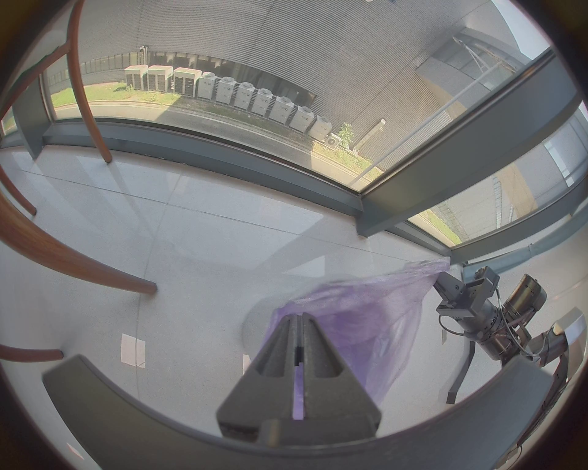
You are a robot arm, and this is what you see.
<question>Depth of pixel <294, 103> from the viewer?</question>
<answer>33.6 cm.</answer>
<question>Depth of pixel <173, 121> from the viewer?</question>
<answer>33.7 cm.</answer>
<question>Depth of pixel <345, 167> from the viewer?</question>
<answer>51.9 cm.</answer>
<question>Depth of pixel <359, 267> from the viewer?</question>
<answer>55.5 cm.</answer>
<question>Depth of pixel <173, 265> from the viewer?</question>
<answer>30.1 cm.</answer>
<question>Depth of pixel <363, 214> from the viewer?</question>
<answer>59.0 cm.</answer>
